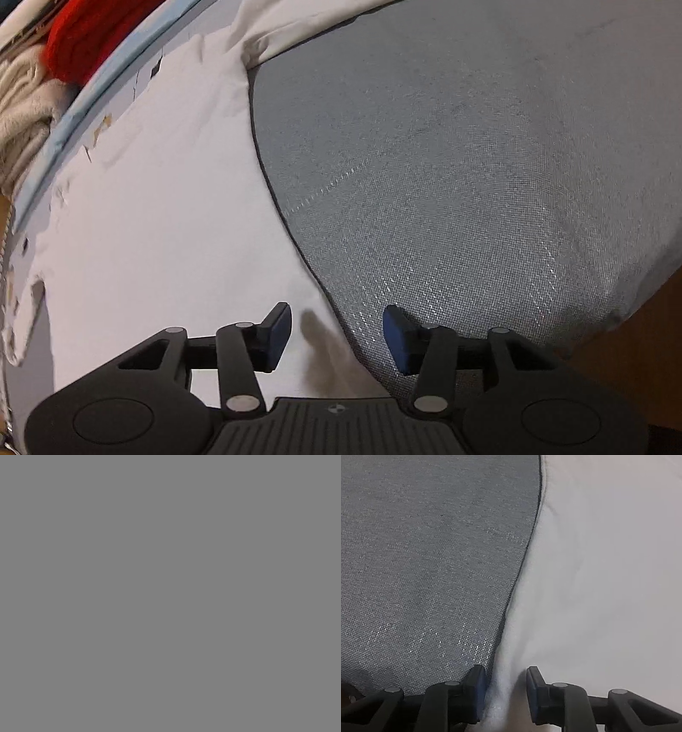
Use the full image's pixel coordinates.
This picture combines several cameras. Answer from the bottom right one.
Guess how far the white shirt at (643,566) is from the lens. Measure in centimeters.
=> around 24.9 cm
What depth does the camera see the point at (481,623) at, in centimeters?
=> around 17.9 cm
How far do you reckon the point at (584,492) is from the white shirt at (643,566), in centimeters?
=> around 9.5 cm
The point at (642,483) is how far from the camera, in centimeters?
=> around 30.7 cm
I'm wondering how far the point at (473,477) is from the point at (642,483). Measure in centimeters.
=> around 22.4 cm
